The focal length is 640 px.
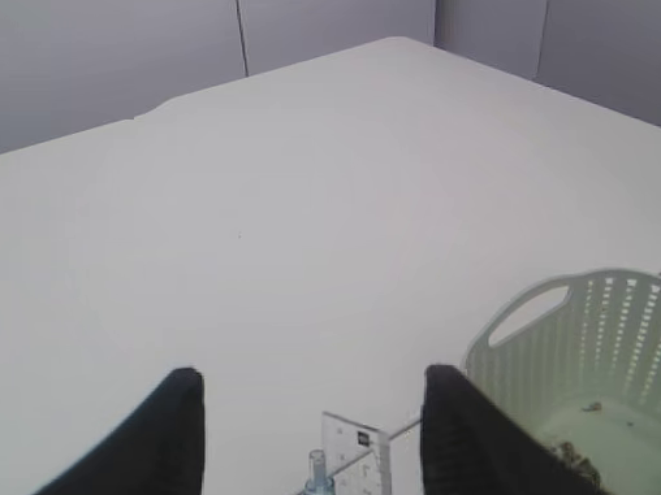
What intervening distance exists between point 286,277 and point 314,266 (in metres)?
0.026

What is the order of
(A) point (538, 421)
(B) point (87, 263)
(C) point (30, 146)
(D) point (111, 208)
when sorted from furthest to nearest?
(C) point (30, 146) → (D) point (111, 208) → (B) point (87, 263) → (A) point (538, 421)

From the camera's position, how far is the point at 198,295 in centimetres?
51.8

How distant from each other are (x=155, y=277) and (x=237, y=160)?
212mm

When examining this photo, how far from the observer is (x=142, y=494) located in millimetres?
80

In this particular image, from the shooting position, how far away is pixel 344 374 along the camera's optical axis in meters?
0.443

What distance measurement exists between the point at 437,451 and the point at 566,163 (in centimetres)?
62.4

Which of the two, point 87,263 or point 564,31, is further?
point 564,31

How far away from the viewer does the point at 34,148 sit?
2.449 ft

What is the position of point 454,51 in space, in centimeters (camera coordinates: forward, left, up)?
(105.9, -20.3, 32.2)

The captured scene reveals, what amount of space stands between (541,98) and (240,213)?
42.6 centimetres

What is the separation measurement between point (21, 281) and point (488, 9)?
0.763 m

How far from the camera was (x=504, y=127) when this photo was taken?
745 mm

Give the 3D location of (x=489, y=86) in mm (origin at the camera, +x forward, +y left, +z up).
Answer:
(843, -207, 210)

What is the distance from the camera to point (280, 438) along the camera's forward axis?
0.399 metres

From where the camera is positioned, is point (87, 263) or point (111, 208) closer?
point (87, 263)

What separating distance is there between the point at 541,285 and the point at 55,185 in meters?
0.519

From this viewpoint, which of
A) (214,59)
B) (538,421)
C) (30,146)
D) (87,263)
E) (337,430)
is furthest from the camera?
(214,59)

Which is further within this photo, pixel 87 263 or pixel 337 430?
pixel 87 263

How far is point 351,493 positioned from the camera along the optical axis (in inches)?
9.01

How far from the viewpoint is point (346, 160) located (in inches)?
27.38

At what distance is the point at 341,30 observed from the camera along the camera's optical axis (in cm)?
97.1

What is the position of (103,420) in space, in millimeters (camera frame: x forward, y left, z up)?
(415, 149, -113)
